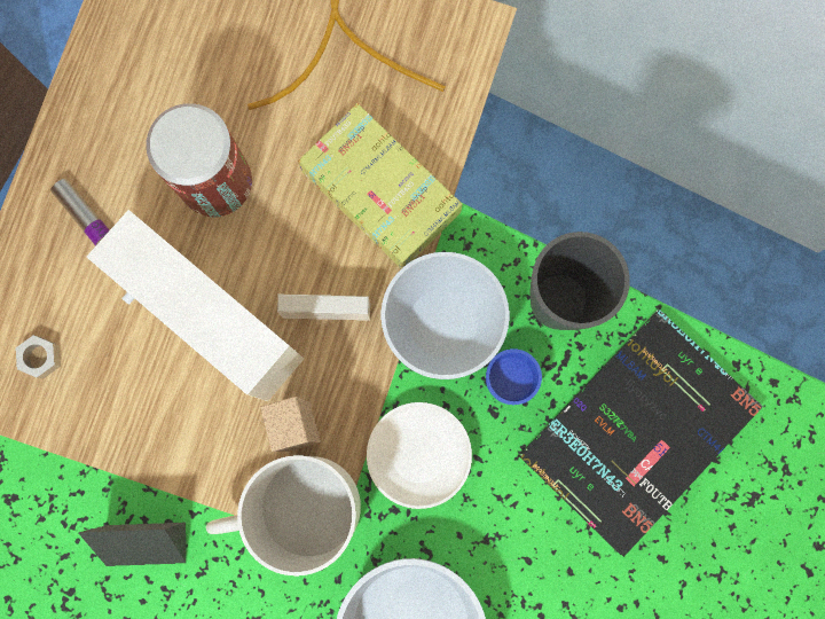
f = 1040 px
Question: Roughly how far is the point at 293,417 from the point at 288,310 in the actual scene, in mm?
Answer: 115

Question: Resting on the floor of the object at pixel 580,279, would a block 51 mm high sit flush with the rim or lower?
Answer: Yes

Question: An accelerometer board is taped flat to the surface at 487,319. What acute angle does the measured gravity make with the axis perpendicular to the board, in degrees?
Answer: 60

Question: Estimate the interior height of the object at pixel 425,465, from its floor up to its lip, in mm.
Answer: 23

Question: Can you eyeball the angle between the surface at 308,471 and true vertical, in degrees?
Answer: 90

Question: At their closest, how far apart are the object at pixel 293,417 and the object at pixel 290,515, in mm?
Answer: 6

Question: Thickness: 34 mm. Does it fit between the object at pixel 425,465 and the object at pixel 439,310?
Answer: No

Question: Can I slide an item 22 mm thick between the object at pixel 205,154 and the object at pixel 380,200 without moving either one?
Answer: Yes

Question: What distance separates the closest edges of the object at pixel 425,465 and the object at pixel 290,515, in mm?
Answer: 16

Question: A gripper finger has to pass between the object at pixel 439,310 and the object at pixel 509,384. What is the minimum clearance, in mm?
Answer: 3

